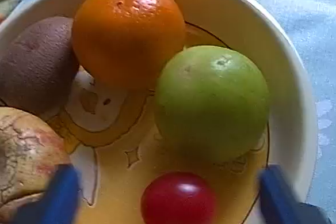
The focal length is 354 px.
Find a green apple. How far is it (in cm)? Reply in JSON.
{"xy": [212, 103], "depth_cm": 13.9}
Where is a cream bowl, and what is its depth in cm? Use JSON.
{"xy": [303, 106], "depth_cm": 14.6}
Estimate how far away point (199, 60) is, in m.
0.15
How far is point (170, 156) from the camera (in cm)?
17.7
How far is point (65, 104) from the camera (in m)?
0.20
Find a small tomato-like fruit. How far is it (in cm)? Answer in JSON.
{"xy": [178, 207], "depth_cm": 13.6}
